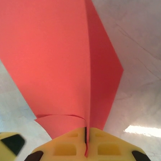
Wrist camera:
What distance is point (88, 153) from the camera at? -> I'd say 6.0 centimeters.
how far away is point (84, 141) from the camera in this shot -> It's about 7.1 centimeters away.
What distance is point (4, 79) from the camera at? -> It's about 29.8 centimeters away.
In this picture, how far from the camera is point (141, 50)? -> Looks like 10.4 centimeters.
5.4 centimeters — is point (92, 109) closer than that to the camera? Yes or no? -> no
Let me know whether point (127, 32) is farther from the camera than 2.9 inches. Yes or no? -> yes
